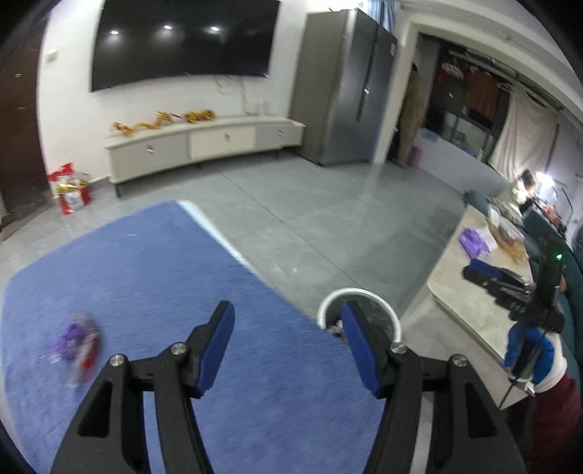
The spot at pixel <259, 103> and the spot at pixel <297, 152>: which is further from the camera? the spot at pixel <297, 152>
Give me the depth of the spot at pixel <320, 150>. 2.1 m
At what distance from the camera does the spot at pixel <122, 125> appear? 1.1 m
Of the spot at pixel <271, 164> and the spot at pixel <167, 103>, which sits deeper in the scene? the spot at pixel <271, 164>
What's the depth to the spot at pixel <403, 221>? 1.6 m
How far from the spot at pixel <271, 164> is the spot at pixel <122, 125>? 1.4 m
